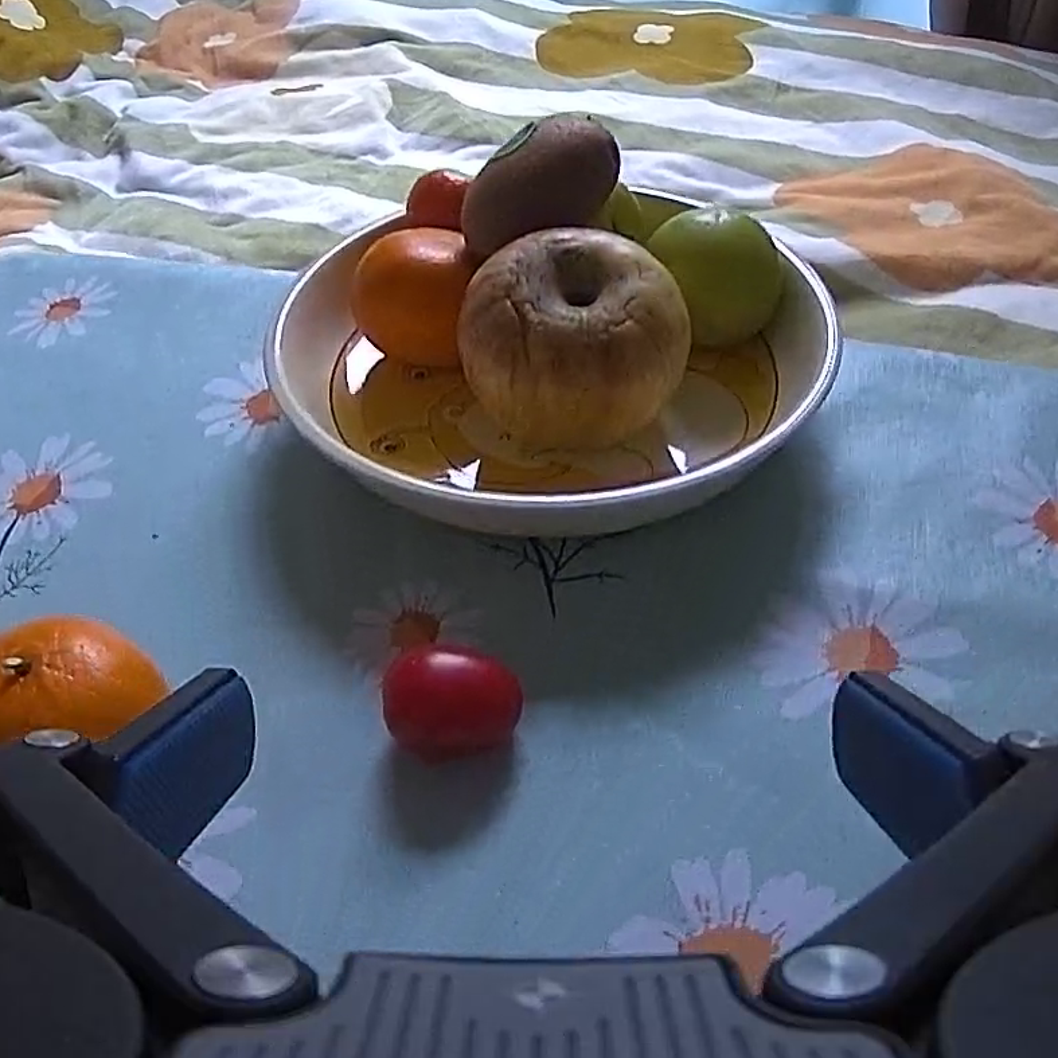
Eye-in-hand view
If a printer prints this photo starting from its bottom edge, which of the red tomato near (451, 701) or the green fruit near (715, 272) gets printed first? The red tomato
To guard the green fruit near (715, 272) against a sideways collision with the red tomato near (451, 701), on which side of the green fruit near (715, 272) should a bumper go, right or left? Left
Relative to the cream bowl near (795, 410), is the camera's pointing error a leftward one? Yes
A tight bounding box around the red tomato near (451, 701) must grow to also include the green fruit near (715, 272). Which side edge has to be pushed outward, the left or right one? Right
